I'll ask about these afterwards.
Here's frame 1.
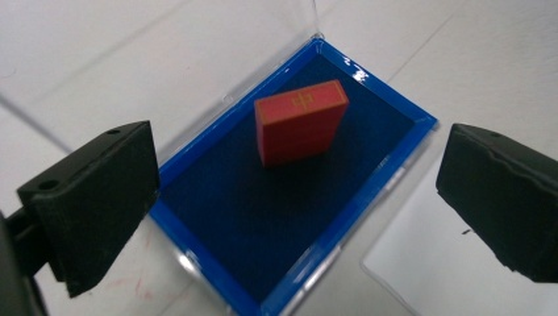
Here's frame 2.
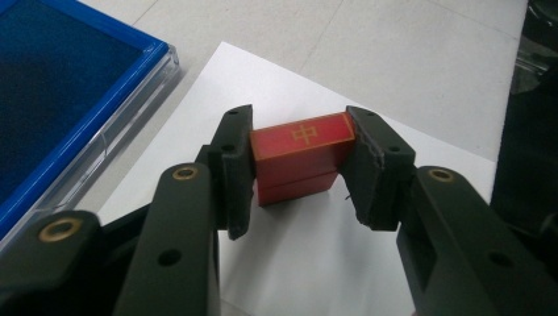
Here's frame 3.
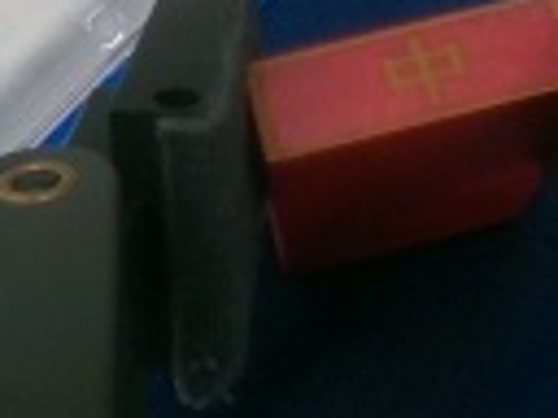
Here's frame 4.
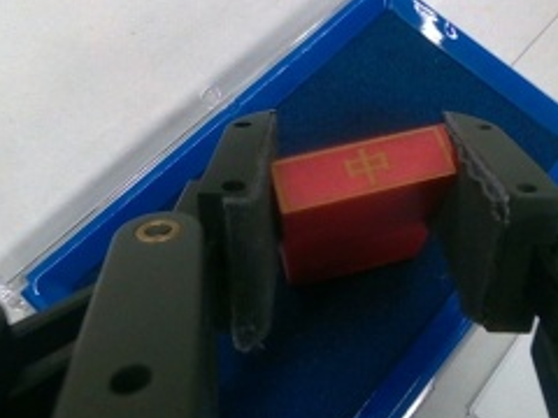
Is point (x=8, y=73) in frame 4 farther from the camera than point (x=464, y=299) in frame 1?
Yes

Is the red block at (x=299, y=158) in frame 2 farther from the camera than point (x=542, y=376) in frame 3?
No

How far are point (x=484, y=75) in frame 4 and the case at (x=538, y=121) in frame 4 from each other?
Around 20 mm

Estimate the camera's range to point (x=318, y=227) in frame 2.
Around 120 mm

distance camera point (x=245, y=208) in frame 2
Around 83 mm

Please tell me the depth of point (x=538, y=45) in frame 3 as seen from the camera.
Around 96 mm

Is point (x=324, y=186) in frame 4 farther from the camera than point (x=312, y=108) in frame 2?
No

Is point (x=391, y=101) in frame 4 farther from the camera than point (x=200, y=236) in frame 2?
Yes

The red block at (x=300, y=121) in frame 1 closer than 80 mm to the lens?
No

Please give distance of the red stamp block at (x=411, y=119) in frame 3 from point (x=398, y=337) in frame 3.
Around 39 mm

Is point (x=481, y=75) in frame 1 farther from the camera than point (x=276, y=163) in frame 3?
Yes

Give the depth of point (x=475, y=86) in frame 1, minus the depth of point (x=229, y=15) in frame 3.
84 mm

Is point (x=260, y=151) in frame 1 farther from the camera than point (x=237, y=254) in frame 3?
Yes

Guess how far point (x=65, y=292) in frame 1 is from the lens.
Around 128 mm

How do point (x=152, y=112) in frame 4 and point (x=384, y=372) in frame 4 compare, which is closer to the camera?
Point (x=384, y=372) in frame 4

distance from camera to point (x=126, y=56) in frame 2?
Around 128 mm

